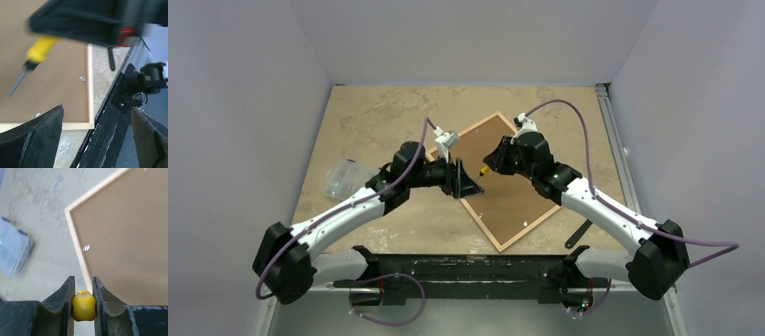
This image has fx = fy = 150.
[INFO] lens-to-screwdriver at [39, 51] distance (inches): 6
[INFO] the screwdriver at [39, 51] side relative to gripper (left/right): left
